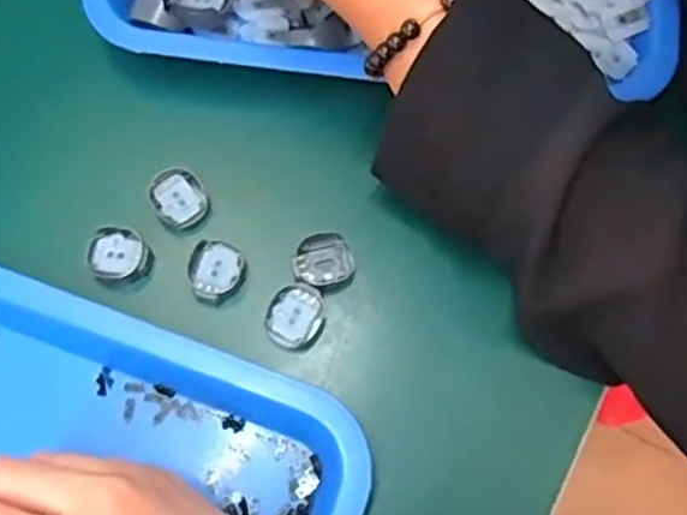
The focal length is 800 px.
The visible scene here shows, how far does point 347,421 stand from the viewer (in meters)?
0.33

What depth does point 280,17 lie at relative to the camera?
39.7 centimetres

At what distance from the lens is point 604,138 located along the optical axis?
31.4cm

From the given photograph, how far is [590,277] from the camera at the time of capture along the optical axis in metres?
0.32

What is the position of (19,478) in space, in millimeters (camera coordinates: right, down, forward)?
(-112, 76, 274)

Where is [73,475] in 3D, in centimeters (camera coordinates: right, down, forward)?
(-9.1, 7.4, 27.0)

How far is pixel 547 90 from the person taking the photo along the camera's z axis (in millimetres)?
311

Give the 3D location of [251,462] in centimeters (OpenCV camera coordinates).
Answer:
(-4.0, 8.9, 34.7)

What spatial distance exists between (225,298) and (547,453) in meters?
0.17

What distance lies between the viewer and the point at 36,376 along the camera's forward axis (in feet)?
1.16

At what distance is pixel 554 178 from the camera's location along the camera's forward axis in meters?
0.30

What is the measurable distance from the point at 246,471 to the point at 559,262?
158mm

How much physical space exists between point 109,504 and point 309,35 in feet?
0.76

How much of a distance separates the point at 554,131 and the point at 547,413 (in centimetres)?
14.5

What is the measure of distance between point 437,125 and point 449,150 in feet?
0.04

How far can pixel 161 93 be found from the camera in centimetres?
42.6

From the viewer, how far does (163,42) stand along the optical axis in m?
0.38
